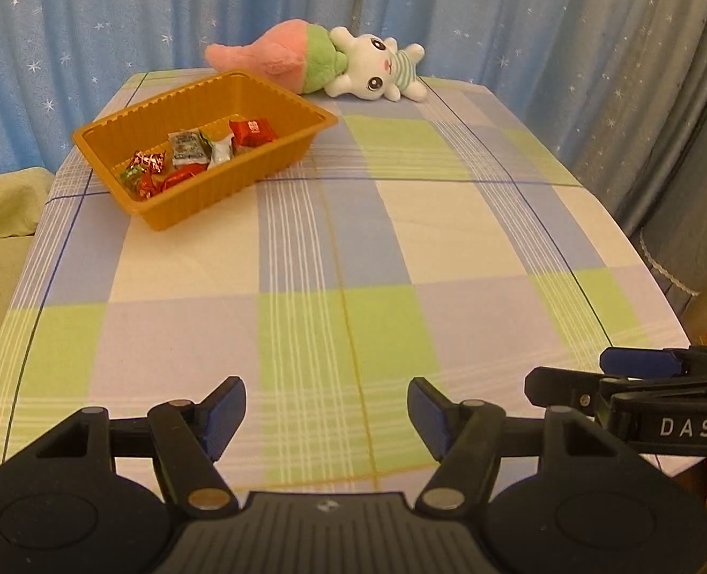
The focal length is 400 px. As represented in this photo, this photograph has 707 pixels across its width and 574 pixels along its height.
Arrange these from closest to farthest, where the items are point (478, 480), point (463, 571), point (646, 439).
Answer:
point (463, 571), point (478, 480), point (646, 439)

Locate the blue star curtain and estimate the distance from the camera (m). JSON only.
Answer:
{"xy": [70, 29], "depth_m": 0.571}

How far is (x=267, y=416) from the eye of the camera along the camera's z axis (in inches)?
11.26

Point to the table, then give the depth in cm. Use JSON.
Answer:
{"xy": [471, 248], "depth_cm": 44.3}

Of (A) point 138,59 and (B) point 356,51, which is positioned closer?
(B) point 356,51

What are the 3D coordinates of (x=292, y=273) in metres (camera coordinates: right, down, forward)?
(-0.058, -0.013, 0.381)

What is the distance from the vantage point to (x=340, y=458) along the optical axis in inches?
10.76

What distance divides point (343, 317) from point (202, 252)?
157 mm

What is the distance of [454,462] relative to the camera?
72 millimetres

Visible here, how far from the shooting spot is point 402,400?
31.2cm

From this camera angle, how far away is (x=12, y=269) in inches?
27.73

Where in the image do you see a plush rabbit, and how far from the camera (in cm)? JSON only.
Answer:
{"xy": [379, 69], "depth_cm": 60.9}

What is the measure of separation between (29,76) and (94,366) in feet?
2.700

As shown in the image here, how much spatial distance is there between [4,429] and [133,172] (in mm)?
328

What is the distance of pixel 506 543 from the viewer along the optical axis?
4.8 cm

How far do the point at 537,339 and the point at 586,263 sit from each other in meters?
0.171

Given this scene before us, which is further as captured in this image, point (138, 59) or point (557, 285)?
point (138, 59)

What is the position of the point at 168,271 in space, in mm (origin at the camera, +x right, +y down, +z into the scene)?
(-179, -16, 359)

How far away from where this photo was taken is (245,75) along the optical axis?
51.0cm

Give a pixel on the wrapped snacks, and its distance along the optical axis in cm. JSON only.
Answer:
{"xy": [192, 153], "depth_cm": 44.2}

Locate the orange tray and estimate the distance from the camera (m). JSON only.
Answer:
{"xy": [284, 153], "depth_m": 0.445}

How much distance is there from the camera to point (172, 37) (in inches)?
26.19
